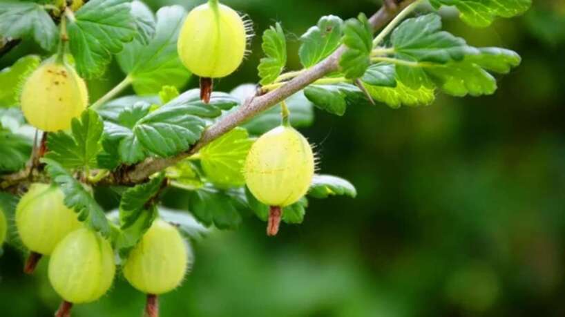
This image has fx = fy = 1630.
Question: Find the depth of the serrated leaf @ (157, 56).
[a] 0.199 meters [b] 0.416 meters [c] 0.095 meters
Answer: b

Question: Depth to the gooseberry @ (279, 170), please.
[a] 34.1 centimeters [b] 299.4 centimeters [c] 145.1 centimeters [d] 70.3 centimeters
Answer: a

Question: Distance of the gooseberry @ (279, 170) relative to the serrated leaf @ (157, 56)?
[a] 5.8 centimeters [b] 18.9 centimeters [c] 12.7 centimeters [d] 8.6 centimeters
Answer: d

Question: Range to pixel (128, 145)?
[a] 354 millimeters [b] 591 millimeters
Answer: a

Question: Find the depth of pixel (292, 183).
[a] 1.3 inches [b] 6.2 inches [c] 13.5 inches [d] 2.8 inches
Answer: c

